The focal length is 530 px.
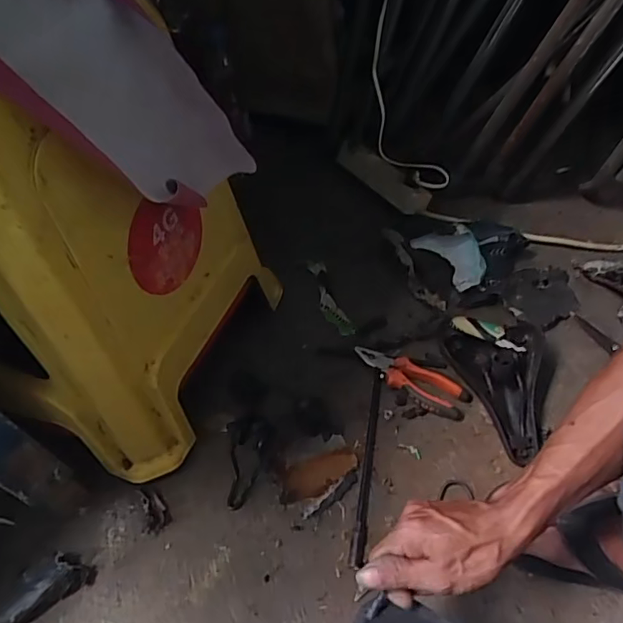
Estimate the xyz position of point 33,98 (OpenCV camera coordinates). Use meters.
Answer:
(-0.189, -0.145, 0.357)

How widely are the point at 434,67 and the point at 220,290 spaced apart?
544mm

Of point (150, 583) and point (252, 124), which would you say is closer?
point (150, 583)

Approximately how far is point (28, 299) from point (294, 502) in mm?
382

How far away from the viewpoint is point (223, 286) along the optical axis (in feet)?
2.22

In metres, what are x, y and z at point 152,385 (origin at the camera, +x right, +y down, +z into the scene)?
(-0.176, 0.082, 0.582)

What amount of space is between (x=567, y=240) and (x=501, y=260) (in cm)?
14.0

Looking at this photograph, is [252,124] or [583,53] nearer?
[583,53]

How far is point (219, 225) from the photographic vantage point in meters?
0.63

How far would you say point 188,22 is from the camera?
0.98 meters

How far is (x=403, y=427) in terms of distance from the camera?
70.0cm

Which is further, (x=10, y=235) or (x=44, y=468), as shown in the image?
(x=44, y=468)

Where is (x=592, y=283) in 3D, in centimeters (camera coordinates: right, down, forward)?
(44.7, -4.4, 83.7)

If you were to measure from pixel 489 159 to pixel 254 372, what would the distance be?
539 mm

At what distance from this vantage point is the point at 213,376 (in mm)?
719

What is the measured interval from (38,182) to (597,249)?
83.2 cm

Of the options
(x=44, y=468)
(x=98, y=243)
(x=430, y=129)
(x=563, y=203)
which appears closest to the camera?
(x=98, y=243)

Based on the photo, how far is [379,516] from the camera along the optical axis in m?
0.63

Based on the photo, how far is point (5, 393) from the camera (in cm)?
59.6

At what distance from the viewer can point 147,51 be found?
0.44 metres

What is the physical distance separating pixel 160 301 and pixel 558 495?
16.62 inches

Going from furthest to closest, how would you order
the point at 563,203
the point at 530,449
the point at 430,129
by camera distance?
1. the point at 430,129
2. the point at 563,203
3. the point at 530,449

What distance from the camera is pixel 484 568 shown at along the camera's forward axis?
0.41 m
